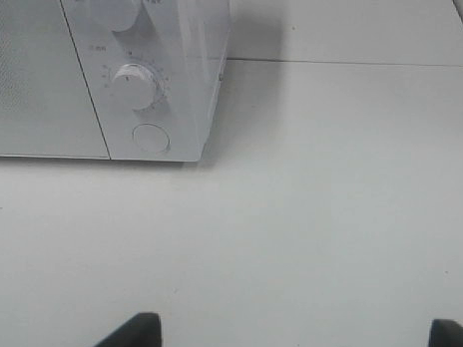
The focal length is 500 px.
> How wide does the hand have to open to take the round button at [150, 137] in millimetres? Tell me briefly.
About 34 mm, judging by the image.
